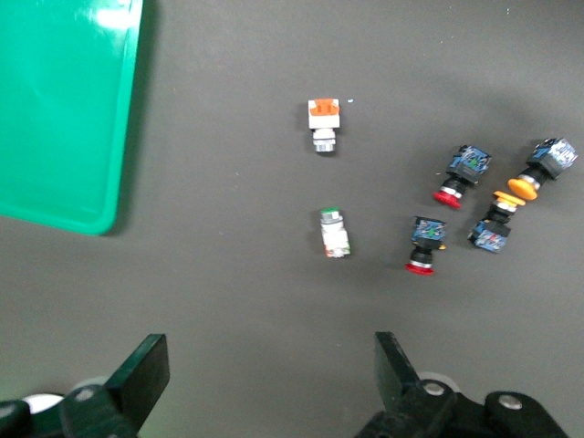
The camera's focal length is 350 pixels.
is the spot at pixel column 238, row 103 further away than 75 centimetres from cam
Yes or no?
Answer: no
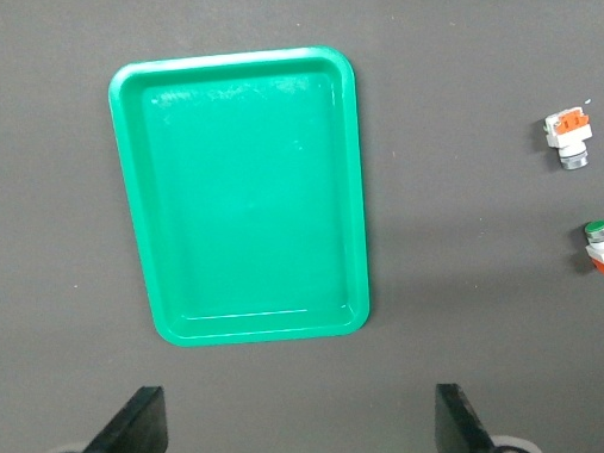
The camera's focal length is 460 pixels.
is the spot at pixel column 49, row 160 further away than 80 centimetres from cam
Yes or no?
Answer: no
